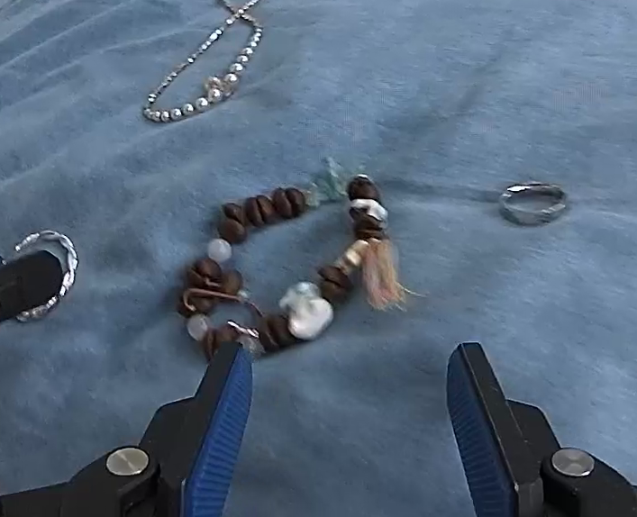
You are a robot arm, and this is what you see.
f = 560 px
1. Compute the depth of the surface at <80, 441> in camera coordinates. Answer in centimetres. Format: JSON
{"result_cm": 15.6}
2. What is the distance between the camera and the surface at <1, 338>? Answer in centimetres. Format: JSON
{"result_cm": 18.9}
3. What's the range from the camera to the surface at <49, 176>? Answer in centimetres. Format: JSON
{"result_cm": 22.8}
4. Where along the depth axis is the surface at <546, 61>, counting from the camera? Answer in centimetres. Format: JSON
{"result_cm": 18.1}
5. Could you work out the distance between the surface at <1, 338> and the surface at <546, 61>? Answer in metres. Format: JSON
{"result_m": 0.230}
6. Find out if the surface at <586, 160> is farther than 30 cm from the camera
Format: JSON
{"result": false}
